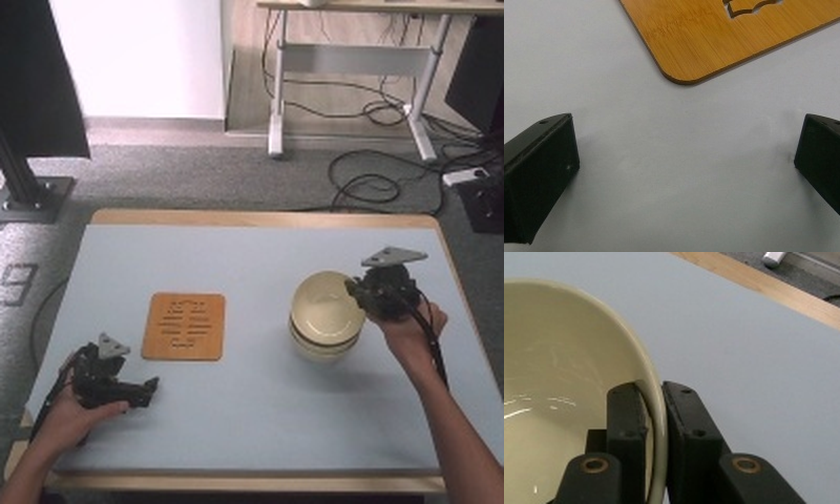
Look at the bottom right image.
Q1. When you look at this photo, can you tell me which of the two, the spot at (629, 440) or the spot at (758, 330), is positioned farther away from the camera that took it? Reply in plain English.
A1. The spot at (758, 330) is the more distant one.

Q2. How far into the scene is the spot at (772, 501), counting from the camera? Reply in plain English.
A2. Roughly 6 centimetres.

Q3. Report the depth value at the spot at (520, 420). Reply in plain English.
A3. Around 17 centimetres.

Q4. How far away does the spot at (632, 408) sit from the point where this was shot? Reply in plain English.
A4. Maybe 9 centimetres.

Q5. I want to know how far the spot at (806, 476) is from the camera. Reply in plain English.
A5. 25 centimetres, roughly.

